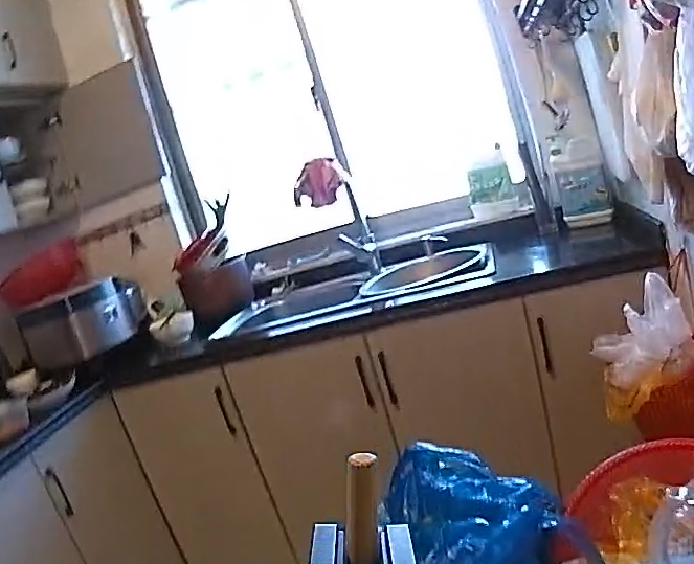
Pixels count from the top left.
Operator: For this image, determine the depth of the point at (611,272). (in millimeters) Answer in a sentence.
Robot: The range from the camera to the point at (611,272) is 1322mm.
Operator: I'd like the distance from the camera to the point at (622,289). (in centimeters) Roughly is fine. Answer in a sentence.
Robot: In camera coordinates, the point at (622,289) has a depth of 132cm.
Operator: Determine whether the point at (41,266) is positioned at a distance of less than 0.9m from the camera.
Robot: No.
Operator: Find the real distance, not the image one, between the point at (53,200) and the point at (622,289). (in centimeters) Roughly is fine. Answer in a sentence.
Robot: distance from the point at (53,200) to the point at (622,289) is roughly 185cm
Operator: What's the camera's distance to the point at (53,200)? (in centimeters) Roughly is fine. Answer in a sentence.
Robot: The point at (53,200) is at a depth of 212cm.
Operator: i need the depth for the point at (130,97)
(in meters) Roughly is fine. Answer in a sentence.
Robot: From the lens, the point at (130,97) is about 2.02m away.
